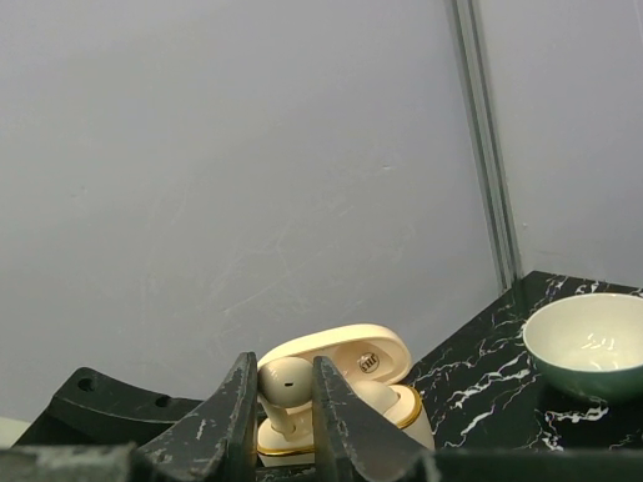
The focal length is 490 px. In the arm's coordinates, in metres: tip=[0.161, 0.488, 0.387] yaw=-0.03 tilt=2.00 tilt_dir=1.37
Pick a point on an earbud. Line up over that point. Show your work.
Earbud: at (285, 378)
Going straight down, the gripper lands at: (286, 367)
Gap right in the picture ~ 0.000 m
Gap up in the picture ~ -0.009 m
Picture right, in the arm's axes = (cos(yaw), sin(yaw)) = (cos(-0.03), sin(-0.03)) = (1.000, -0.030)
Picture up, in the arm's axes = (-sin(yaw), cos(yaw)) = (0.030, 1.000)
Move = gap right * picture right + gap up * picture up = 0.000 * (1.000, -0.030) + (-0.009) * (0.030, 1.000) = (0.000, -0.009) m
Target = tip + move = (0.161, 0.488) + (0.000, -0.009) = (0.161, 0.479) m
Length of the move = sqrt(0.000**2 + (-0.009)**2) = 0.009 m
Lined up before the move (within 0.02 m)? 0.009 < 0.02, so yes
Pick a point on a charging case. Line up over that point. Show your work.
Charging case: at (366, 351)
Going straight down, the gripper lands at: (286, 367)
Gap right in the picture ~ 0.024 m
Gap up in the picture ~ 0.004 m
Picture right, in the arm's axes = (cos(yaw), sin(yaw)) = (cos(-0.03), sin(-0.03)) = (1.000, -0.030)
Picture up, in the arm's axes = (-sin(yaw), cos(yaw)) = (0.030, 1.000)
Move = gap right * picture right + gap up * picture up = 0.024 * (1.000, -0.030) + 0.004 * (0.030, 1.000) = (0.024, 0.003) m
Target = tip + move = (0.161, 0.488) + (0.024, 0.003) = (0.185, 0.491) m
Length of the move = sqrt(0.024**2 + 0.003**2) = 0.024 m
Lined up before the move (within 0.02 m)? 0.024 >= 0.02, so no
